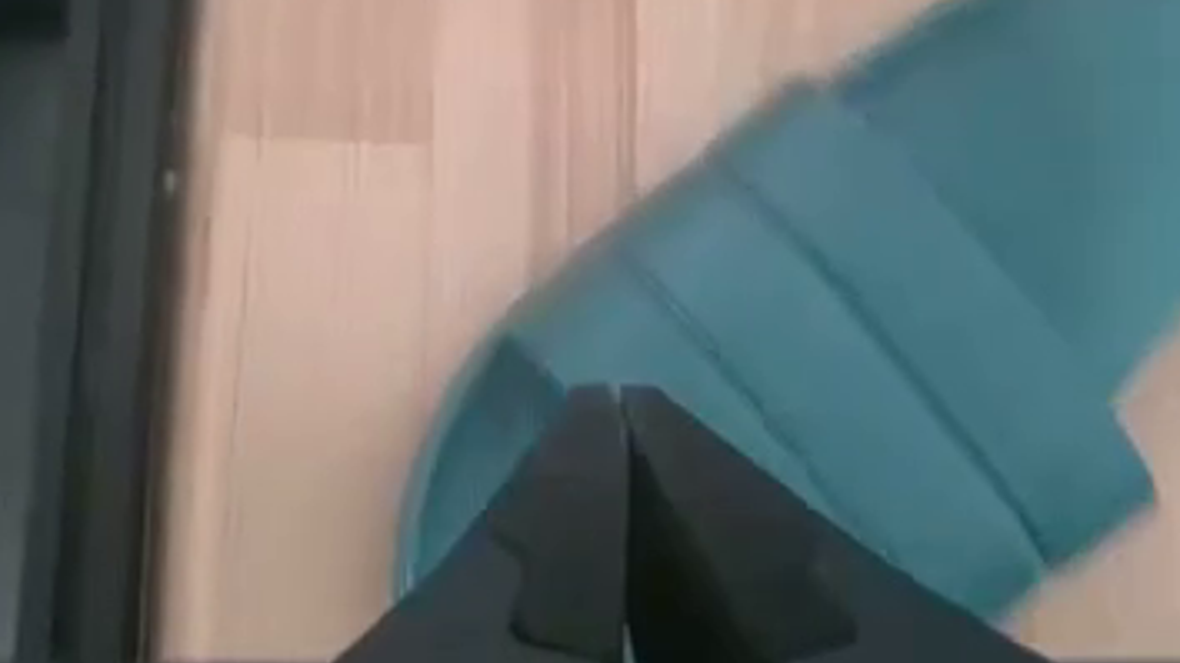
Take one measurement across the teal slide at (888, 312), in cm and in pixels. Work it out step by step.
Actual span ≈ 9.3 cm
Edges: (740, 121), (1079, 557)
Span in pixels = √((1079 − 740)² + (557 − 121)²) = 552 px
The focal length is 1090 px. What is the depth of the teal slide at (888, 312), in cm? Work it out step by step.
Depth = focal length × actual span ÷ span in pixels = 1090 × 9.3 ÷ 552 = 18.4 cm
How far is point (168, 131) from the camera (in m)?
0.227
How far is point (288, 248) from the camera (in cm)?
22.8
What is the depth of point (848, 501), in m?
0.175
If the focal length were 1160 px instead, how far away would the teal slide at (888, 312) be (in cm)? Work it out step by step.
Depth = focal length × actual span ÷ span in pixels = 1160 × 9.3 ÷ 552 = 19.5 cm
